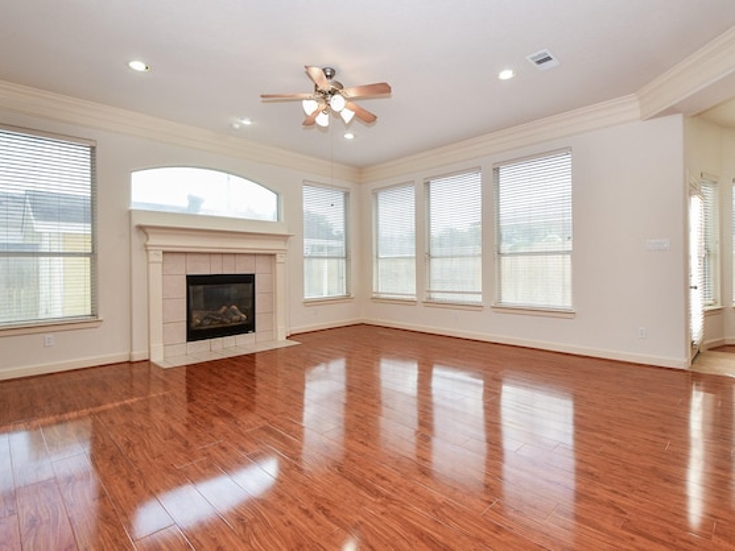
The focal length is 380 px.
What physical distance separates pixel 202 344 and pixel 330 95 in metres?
3.75

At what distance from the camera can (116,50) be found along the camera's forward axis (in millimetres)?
3386

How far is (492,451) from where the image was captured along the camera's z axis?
2381mm

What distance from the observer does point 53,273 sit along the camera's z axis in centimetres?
437

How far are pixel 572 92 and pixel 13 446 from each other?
582cm

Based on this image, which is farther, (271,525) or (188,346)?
(188,346)

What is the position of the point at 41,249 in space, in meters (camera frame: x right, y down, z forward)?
(-3.57, -0.28, 4.28)

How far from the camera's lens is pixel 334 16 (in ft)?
9.50

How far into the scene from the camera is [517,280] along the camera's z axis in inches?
217

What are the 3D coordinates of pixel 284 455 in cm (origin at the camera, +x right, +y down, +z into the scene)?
(-51, 112, 239)

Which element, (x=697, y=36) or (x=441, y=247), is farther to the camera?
(x=441, y=247)

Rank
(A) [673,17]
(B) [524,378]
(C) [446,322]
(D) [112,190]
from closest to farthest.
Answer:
(A) [673,17]
(B) [524,378]
(D) [112,190]
(C) [446,322]

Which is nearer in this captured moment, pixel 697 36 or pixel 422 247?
pixel 697 36

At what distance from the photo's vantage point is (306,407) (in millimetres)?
3175

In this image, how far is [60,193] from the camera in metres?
4.39

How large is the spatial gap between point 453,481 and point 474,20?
3.22 meters

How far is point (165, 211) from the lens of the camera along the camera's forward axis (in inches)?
203

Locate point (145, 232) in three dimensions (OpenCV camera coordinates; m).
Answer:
(-2.79, -0.54, 4.89)

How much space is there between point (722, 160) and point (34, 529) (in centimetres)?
793

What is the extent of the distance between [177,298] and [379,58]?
389cm

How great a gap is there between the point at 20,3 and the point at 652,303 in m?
6.33

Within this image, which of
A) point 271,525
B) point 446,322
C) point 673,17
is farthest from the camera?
point 446,322

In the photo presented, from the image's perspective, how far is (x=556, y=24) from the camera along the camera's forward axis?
9.70 feet
